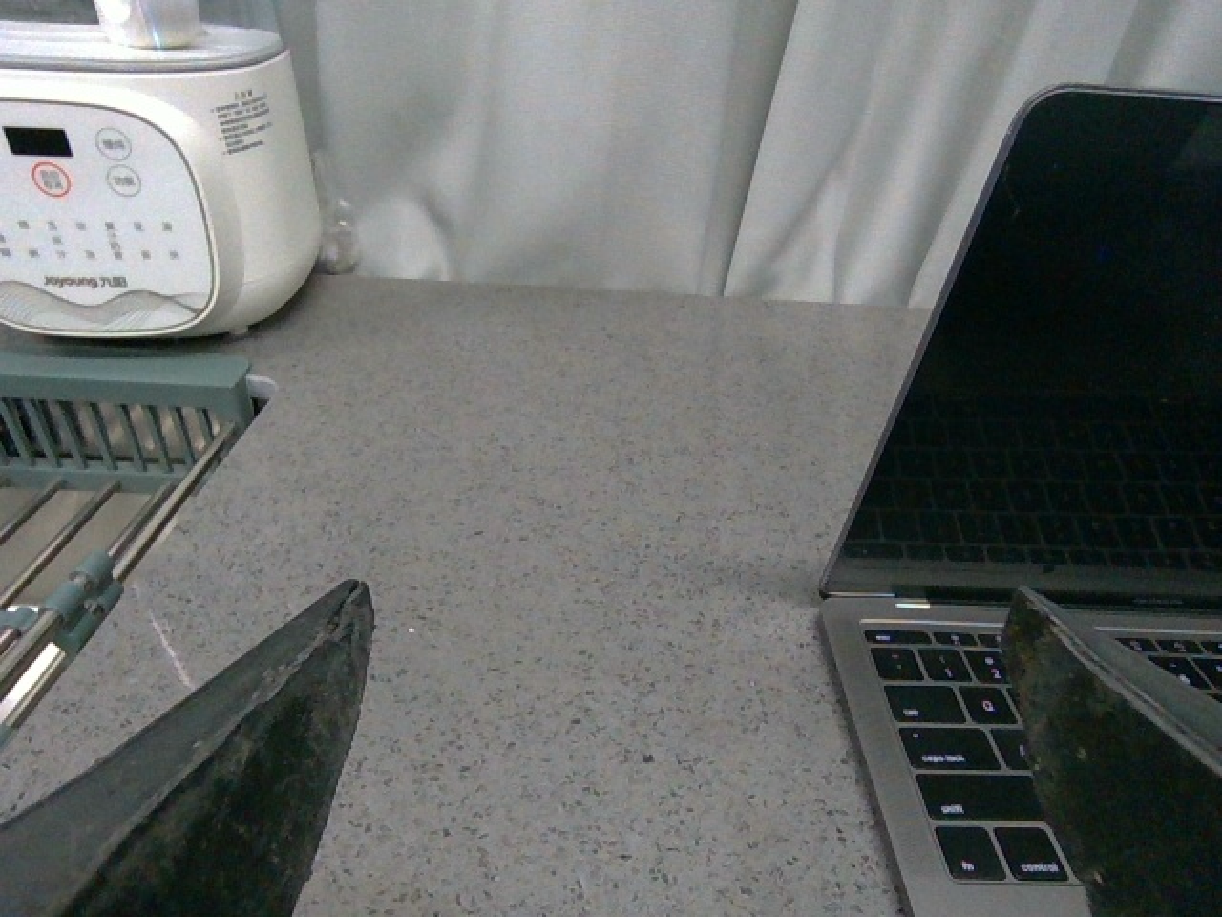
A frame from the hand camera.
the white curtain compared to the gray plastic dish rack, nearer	The gray plastic dish rack
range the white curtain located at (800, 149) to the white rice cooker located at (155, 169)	0.43 metres
